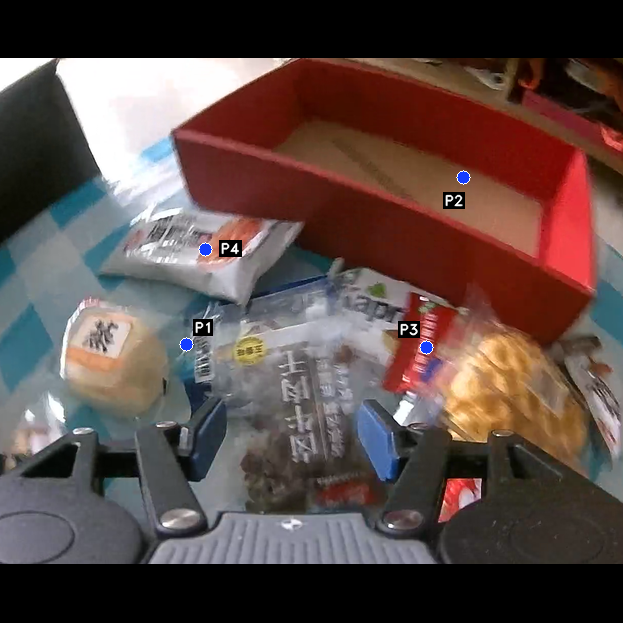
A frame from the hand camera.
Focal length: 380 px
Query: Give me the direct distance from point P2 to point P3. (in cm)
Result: 19.7
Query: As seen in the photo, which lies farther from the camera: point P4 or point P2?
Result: point P2
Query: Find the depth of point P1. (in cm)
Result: 21.8
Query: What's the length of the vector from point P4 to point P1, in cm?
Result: 6.0
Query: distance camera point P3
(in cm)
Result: 18.7
